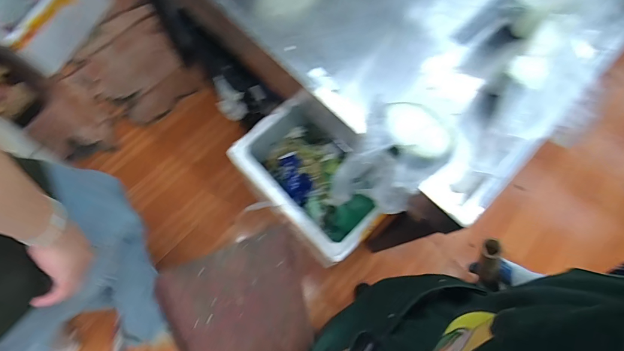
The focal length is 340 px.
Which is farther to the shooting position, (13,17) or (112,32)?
(112,32)

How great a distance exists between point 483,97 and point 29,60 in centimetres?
172.7

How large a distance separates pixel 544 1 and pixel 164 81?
132.9 cm

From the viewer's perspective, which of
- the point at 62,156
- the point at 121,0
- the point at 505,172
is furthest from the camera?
the point at 121,0

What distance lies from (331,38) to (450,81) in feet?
0.979

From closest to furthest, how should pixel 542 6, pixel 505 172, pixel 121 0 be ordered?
pixel 505 172 < pixel 542 6 < pixel 121 0

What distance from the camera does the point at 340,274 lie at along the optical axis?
1.293 m

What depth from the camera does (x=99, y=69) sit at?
1.494 meters

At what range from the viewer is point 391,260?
4.390ft

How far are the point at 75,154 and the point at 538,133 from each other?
1.537 meters

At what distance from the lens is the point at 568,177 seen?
1.501 meters

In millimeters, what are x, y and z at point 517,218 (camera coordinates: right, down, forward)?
(867, 181, 1443)

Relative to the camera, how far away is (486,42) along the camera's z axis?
2.736ft

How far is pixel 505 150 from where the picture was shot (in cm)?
66.2

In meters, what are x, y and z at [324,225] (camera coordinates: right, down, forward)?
(0.036, 0.140, 0.953)

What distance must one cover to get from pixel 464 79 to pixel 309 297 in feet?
2.865

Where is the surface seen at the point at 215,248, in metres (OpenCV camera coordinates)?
(-0.403, 0.303, 1.424)

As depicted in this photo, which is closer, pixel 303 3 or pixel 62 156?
pixel 303 3

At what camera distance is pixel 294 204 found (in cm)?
93.2

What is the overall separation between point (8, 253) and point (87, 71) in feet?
4.312

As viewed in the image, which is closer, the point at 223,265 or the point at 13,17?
the point at 223,265

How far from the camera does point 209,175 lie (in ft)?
4.697

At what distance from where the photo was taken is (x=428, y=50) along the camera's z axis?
832mm
